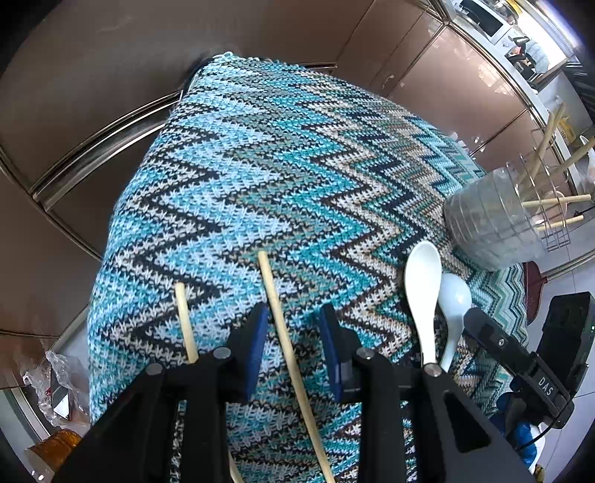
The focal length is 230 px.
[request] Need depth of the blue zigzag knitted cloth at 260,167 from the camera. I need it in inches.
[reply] 6 in
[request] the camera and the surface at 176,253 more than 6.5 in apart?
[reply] nope
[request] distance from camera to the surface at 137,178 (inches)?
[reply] 5 in
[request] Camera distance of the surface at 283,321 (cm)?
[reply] 12 cm
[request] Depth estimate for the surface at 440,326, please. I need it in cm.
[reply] 16 cm
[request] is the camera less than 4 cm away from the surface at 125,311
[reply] nope
